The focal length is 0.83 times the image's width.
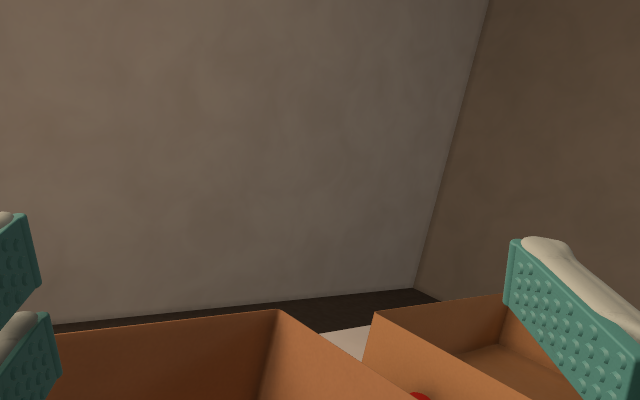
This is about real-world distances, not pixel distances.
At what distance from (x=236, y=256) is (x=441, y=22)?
2.281 meters

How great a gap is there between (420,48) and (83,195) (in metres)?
2.522

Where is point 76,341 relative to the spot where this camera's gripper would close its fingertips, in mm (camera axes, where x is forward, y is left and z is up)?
(472, 265, -138)

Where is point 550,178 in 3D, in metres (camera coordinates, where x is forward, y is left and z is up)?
(3.859, -1.662, 0.155)

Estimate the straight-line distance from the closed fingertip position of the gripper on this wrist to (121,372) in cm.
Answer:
60.2

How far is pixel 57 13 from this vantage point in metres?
2.232

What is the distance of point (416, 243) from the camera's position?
4506 millimetres

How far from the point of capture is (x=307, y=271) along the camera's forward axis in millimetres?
3688

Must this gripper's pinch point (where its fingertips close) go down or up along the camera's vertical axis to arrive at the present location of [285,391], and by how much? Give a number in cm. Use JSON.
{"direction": "down", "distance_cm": 26.1}

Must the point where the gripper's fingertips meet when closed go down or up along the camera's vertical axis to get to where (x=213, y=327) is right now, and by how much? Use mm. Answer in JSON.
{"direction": "down", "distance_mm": 153}

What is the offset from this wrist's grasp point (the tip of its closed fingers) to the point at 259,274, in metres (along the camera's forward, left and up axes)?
(3.263, 0.375, -0.451)

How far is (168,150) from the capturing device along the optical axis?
2.739 m

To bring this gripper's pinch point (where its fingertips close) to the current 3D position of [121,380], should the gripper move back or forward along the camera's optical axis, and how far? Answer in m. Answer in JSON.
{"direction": "forward", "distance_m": 0.525}

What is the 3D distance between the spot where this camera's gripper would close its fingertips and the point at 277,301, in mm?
3510

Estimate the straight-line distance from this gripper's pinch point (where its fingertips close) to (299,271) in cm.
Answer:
353.6

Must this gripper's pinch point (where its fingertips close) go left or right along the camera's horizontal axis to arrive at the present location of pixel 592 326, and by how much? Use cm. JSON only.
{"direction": "right", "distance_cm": 6.0}

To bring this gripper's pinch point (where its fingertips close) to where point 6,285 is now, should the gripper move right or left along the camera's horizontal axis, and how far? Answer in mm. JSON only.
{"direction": "left", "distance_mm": 56}

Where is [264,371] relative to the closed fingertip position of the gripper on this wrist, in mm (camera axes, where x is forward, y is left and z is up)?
(691, 76, -242)

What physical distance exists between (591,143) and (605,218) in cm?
52.2

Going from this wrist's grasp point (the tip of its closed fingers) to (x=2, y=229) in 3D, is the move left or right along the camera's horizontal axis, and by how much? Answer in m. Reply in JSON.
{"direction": "left", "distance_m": 0.058}
